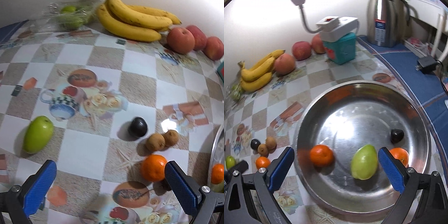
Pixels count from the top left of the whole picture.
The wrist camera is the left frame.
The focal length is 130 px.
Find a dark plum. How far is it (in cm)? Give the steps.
Pixel: (137, 126)
Edge pixels: (131, 137), (144, 120)
Apparent span = sqrt((144 - 131)^2 + (137 - 120)^2) = 21 px
Physical span: about 3.0 cm
Depth = focal length * physical span / apparent span = 130 * 3.0 / 21 = 18.6 cm
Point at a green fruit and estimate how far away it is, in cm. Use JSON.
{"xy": [38, 134], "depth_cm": 14.9}
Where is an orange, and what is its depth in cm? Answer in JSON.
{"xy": [154, 167], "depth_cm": 14.5}
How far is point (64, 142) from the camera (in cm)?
17.9
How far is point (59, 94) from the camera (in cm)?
20.2
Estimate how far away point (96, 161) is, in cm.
17.3
